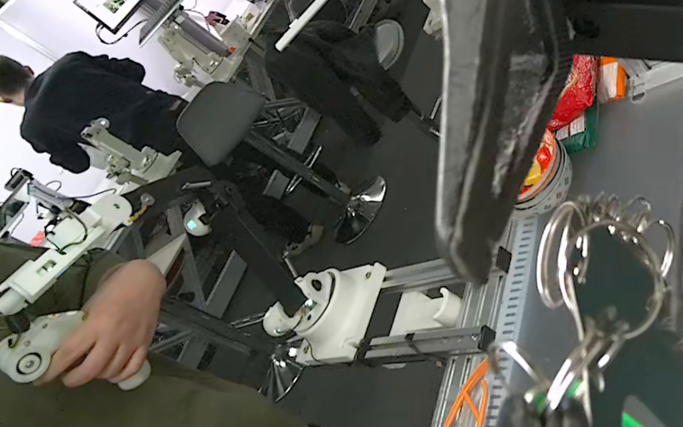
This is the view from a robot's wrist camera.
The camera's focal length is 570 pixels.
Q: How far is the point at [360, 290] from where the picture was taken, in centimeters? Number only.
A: 109.5
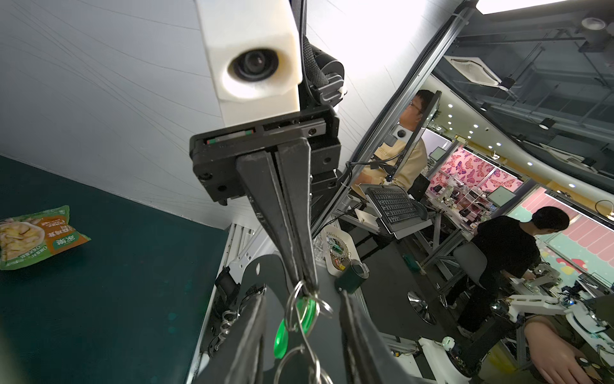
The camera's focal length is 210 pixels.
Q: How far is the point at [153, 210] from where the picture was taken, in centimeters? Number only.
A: 69.3
